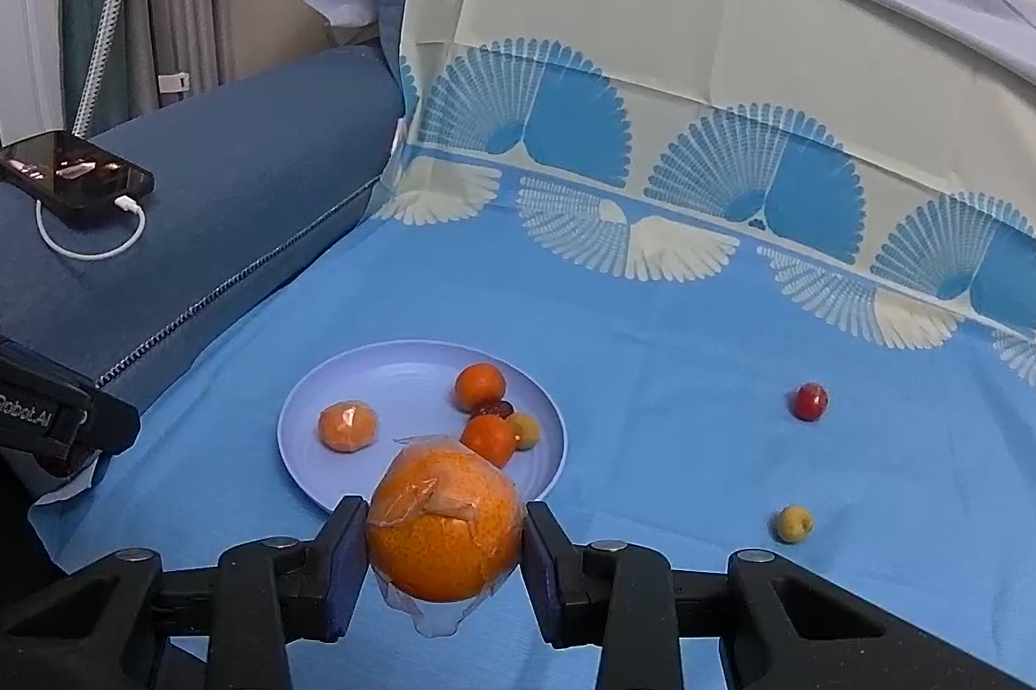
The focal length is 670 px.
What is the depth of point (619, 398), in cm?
52.2
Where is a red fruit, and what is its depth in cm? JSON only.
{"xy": [808, 402], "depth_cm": 49.8}
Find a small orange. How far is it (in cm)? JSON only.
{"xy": [498, 439], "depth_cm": 43.7}
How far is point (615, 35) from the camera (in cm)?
69.4
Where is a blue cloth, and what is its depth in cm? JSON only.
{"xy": [972, 507], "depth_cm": 41.2}
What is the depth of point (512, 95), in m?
0.758
